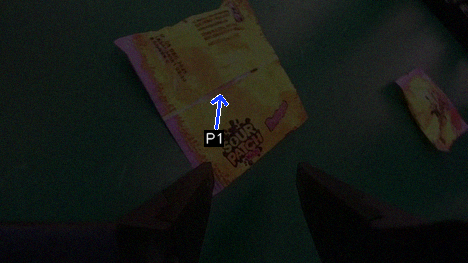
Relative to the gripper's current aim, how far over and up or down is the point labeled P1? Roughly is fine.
0.02m left and 0.03m up to line up with the point labeled P1.
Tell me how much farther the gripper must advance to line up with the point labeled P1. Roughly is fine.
About 0.02m.
